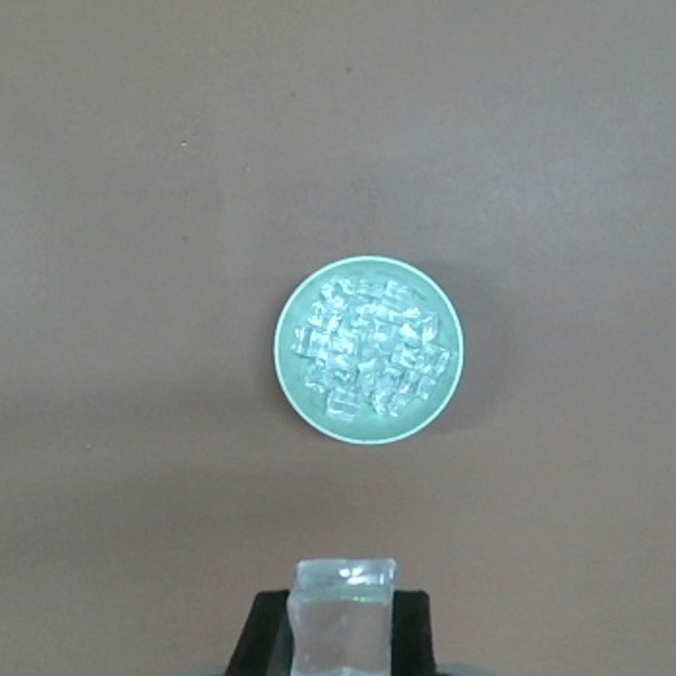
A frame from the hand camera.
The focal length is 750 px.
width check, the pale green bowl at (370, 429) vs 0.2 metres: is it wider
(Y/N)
N.

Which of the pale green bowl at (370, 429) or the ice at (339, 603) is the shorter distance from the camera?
ice

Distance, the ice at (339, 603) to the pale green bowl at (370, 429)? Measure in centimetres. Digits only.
41.8

